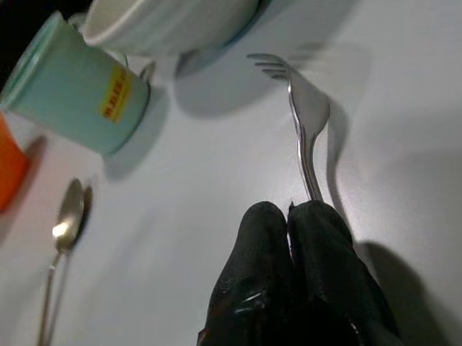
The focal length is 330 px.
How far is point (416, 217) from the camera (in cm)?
10.1
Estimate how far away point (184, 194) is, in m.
0.19
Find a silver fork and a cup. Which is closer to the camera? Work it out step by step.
Silver fork: pixel (308, 102), depth ≈ 14.4 cm
Cup: pixel (66, 84), depth ≈ 23.1 cm
Comparison: 14.4 < 23.1
Closer to the camera: silver fork
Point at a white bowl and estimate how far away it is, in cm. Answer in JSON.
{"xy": [139, 27], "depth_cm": 17.0}
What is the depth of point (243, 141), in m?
0.17
